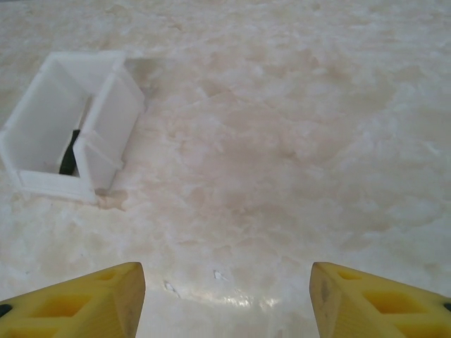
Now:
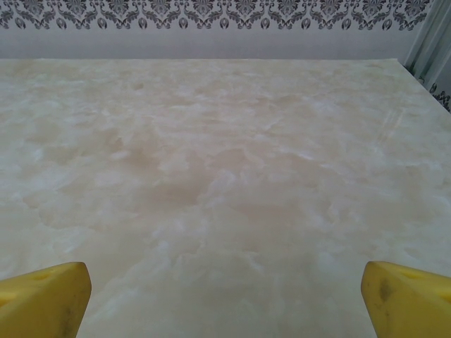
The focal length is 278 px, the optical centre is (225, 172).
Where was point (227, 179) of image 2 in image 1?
[407, 91]
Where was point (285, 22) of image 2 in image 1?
out of view
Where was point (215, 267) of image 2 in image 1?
[405, 148]
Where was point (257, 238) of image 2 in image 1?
[434, 133]
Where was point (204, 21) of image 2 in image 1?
out of view
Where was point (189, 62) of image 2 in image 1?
out of view
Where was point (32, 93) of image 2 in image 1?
[231, 18]
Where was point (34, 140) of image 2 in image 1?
[252, 59]
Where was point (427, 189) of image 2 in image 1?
out of view
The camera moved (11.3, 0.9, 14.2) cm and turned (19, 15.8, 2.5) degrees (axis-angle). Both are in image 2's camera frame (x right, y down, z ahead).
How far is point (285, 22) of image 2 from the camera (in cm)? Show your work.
In image 1: out of view, so can't triangulate
Depth by eye ≈ 40.0 cm
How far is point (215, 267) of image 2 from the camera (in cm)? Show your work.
In image 1: (405, 148)
Lens distortion: small
Without the rotation = (405, 148) rotated by (-19, -15.8, -2.5) degrees = (314, 234)
Disparity in x = 314 - 215 = 99 px
Pixels from centre = 314 - 225 = 89 px
Depth = (focal length * move right - pixels from centre * move ahead) / disparity = (278 * 11.3 - 89 * 14.2) / 99 = (3141.4 - 1263.8) / 99 = 1877.6 / 99 = 19.0 cm
